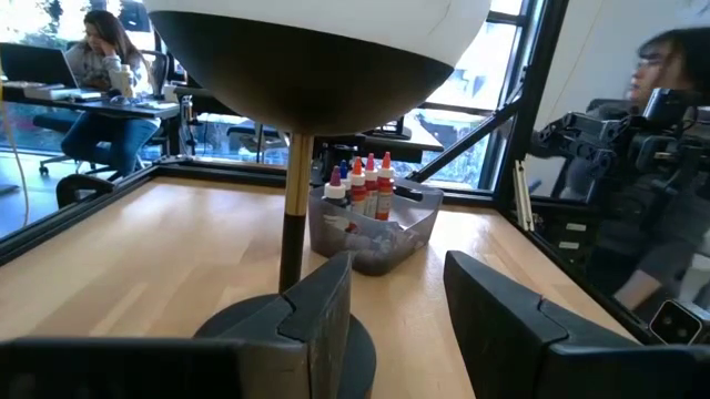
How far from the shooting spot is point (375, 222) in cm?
44.0

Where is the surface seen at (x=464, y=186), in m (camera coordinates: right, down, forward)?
(0.255, -0.041, 0.866)

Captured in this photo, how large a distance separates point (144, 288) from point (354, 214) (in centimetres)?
24.8

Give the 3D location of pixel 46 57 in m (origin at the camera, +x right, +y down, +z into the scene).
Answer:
(-1.724, -0.812, 1.964)

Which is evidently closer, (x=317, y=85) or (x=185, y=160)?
(x=317, y=85)

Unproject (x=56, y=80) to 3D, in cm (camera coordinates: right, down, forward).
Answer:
(-171.0, -70.0, 201.1)

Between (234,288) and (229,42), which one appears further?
(234,288)

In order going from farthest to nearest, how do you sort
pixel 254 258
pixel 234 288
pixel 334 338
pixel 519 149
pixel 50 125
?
pixel 50 125
pixel 519 149
pixel 254 258
pixel 234 288
pixel 334 338

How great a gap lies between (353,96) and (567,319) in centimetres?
14.1

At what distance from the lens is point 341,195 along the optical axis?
1.586 ft

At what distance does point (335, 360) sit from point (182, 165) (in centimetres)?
78.6

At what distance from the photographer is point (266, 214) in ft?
2.045

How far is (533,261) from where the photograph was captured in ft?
1.905

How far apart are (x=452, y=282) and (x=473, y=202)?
0.746 m

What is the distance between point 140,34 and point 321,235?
323.1 centimetres

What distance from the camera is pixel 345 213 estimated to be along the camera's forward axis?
0.461m

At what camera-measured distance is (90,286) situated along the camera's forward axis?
0.376 metres

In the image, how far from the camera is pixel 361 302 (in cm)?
41.3

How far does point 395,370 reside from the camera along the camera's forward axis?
0.320 meters

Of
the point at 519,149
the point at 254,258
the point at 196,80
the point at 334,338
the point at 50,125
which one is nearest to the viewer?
the point at 334,338

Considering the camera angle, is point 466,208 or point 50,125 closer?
point 466,208

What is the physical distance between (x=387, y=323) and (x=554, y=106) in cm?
304.2

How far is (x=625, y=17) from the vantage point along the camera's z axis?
2.627 m
